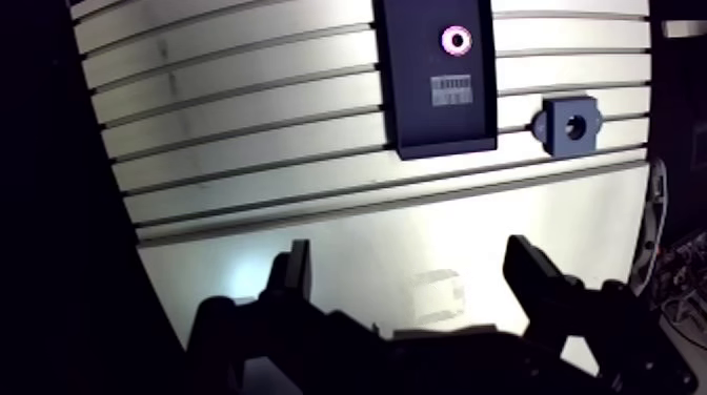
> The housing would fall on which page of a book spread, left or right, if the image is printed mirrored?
left
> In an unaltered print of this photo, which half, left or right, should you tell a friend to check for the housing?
right
